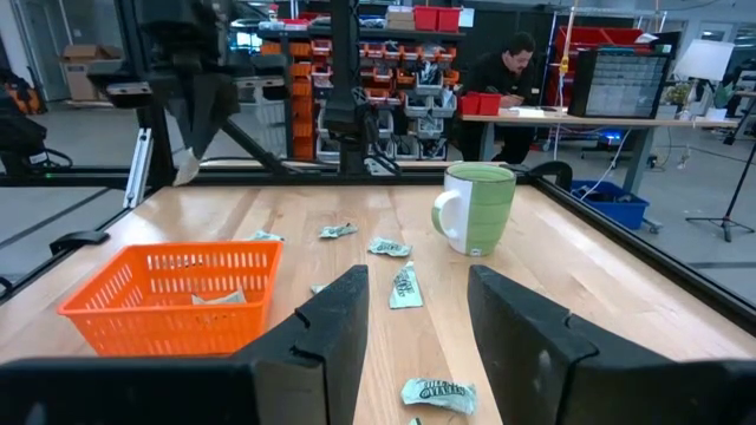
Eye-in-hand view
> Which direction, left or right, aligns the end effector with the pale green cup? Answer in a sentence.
Relative to the gripper, the pale green cup is on the right.
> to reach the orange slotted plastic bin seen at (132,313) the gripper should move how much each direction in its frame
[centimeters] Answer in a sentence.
My fingers reach the orange slotted plastic bin seen at (132,313) once I move 19.3 cm left, 10.9 cm down and 14.0 cm forward.
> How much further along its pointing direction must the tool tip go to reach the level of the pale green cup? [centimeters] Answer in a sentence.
In the gripper's forward direction, the gap from the tips to the pale green cup measures 33.4 cm.
